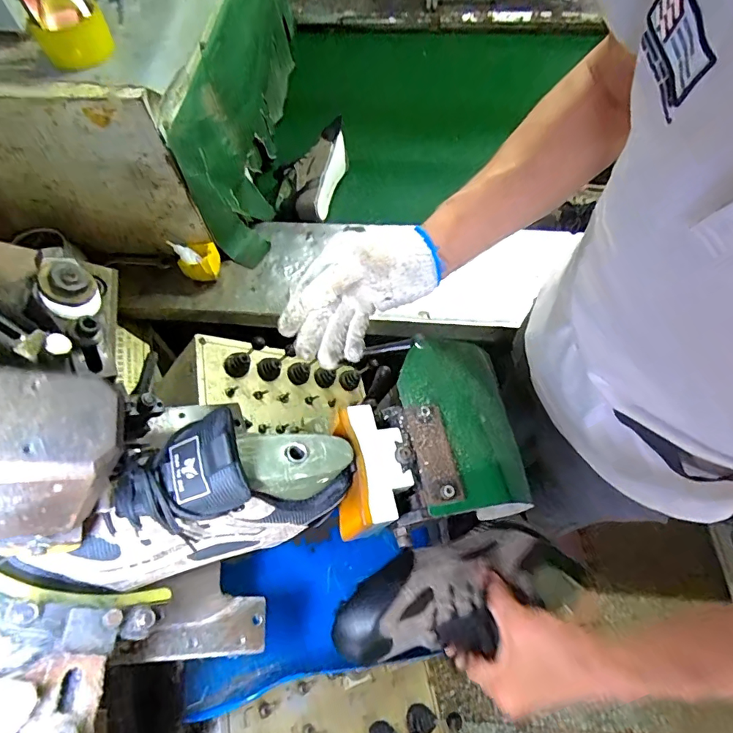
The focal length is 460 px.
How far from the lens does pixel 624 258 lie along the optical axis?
0.324 m

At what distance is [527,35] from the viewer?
1257 mm

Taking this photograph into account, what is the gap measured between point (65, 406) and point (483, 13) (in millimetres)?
1503

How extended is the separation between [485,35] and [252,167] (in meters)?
0.770

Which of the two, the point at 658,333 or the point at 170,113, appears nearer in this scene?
the point at 658,333

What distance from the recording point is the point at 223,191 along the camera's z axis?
35.19 inches

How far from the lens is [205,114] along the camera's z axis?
78.6cm

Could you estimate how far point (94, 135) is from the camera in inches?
26.83

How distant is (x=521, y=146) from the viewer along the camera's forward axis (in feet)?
1.416

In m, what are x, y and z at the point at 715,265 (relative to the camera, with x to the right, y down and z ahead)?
(0.182, -0.053, 0.239)

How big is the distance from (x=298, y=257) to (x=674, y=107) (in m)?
0.762

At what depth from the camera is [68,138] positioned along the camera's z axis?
2.301 feet

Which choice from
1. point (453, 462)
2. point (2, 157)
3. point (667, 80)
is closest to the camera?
point (667, 80)

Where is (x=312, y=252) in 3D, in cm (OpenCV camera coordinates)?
(-11.1, -23.6, 94.9)

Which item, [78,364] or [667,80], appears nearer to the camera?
[667,80]

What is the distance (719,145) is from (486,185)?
0.761 feet

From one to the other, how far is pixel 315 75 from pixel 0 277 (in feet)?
3.536

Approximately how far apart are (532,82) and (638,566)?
53.49 inches

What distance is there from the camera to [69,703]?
0.262 metres

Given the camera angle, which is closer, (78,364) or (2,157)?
(78,364)

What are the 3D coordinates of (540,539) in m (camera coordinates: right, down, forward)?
(0.192, 0.191, 0.508)

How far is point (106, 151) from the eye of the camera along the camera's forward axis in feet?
2.279

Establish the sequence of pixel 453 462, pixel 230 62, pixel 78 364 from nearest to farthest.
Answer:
pixel 78 364, pixel 453 462, pixel 230 62
